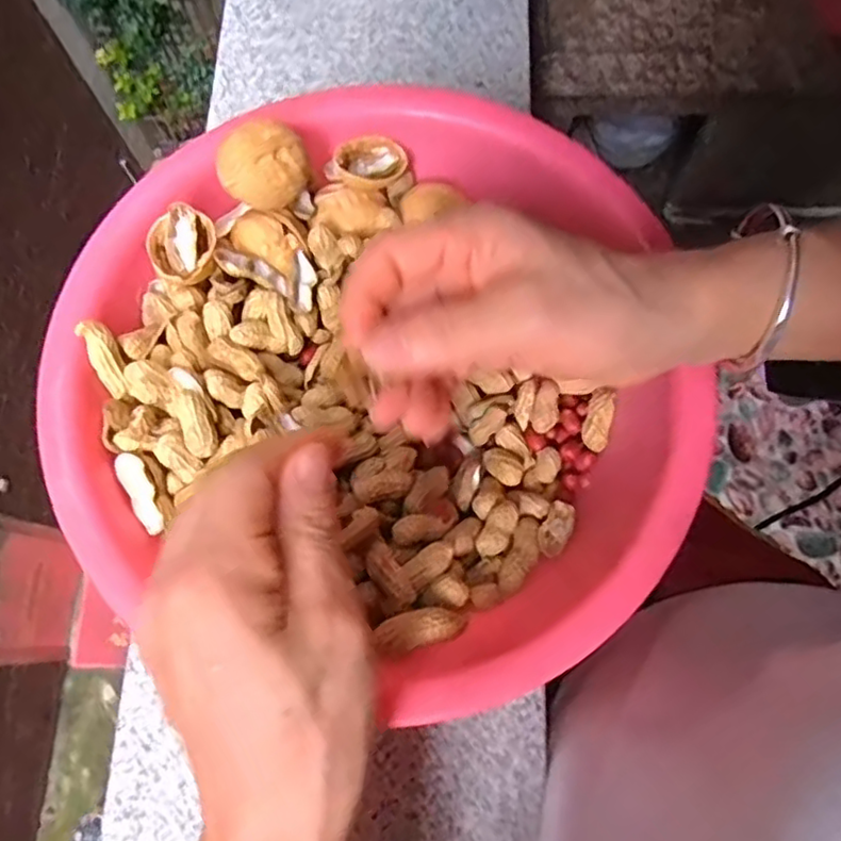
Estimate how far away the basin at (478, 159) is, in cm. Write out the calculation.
Opposite edges: (38, 406), (714, 406)
Physical span: about 29.3 cm
Apparent span = 714 - 38 = 676 px
Focal length: about 670 px
Distance = focal length * physical span / apparent span = 670 * 29.3 / 676 = 29.0 cm
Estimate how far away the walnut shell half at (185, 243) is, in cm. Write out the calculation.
Opposite edges: (182, 202), (182, 284)
Physical span: about 3.6 cm
Apparent span = 284 - 202 = 82 px
Distance = focal length * physical span / apparent span = 670 * 3.6 / 82 = 29.4 cm
